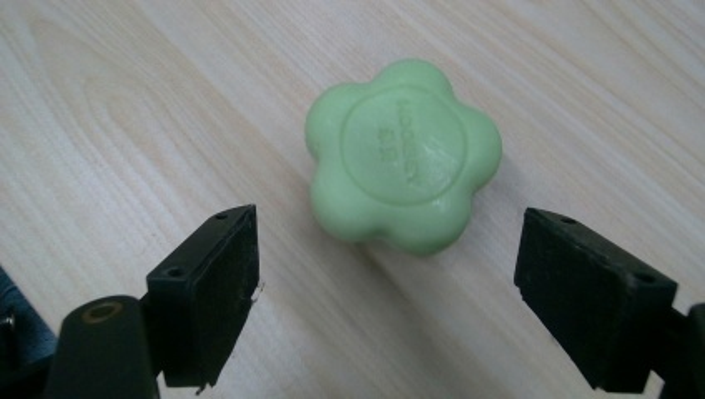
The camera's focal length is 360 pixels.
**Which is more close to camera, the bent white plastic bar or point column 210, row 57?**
bent white plastic bar not found

**Locate the green soap with one point.**
column 403, row 155

